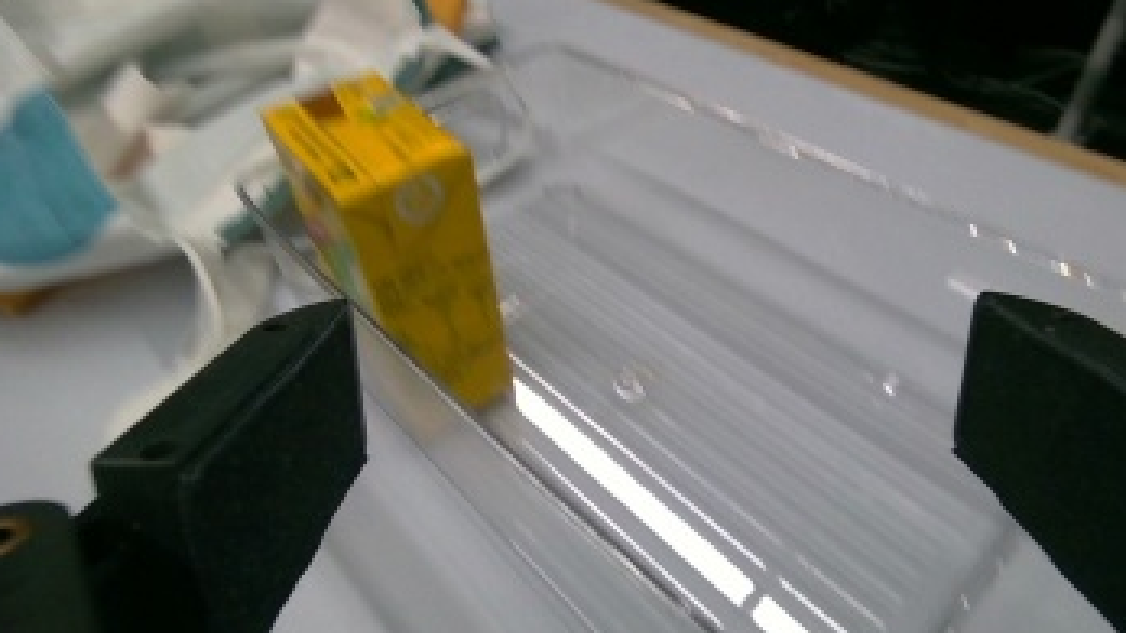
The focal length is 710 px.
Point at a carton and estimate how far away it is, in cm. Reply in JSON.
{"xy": [391, 254], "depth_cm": 20.1}
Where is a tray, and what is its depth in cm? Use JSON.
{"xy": [757, 378], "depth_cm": 28.5}
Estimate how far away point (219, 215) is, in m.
0.307
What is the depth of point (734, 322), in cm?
30.8
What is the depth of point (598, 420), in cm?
27.1
